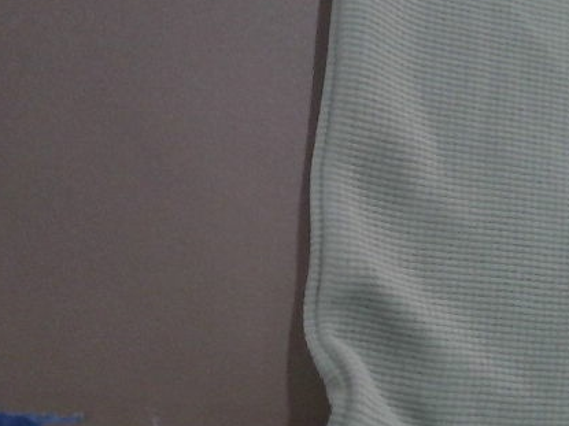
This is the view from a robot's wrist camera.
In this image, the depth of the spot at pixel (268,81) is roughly 17 centimeters.
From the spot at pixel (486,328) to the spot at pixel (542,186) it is 5 centimeters.
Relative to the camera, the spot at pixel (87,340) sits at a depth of 15 centimeters.
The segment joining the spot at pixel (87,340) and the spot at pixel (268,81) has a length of 8 centimeters.
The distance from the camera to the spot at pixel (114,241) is 16 centimeters.
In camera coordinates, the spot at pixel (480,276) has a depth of 18 centimeters.
